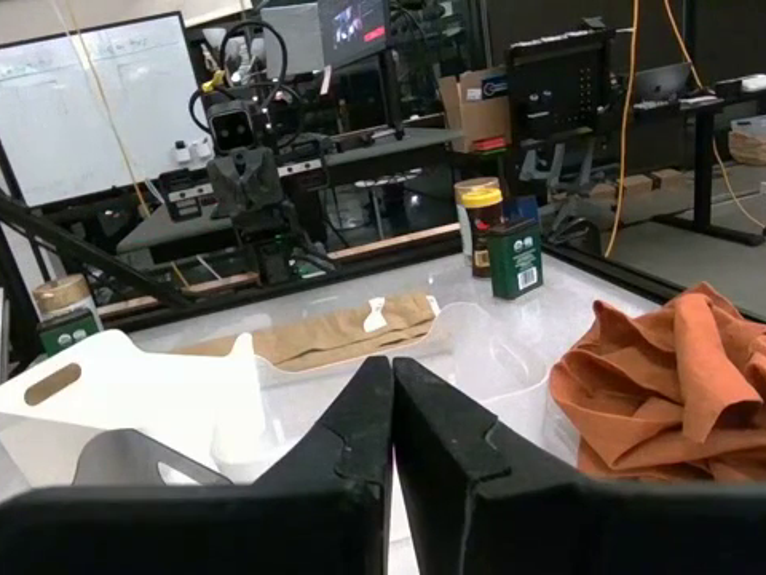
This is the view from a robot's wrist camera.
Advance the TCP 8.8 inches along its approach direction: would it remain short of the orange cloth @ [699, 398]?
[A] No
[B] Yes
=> A
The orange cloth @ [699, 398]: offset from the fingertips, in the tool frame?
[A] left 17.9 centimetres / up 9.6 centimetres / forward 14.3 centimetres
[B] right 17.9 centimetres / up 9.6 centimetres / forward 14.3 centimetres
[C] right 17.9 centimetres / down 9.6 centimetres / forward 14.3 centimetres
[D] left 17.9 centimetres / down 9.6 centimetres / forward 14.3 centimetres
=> C
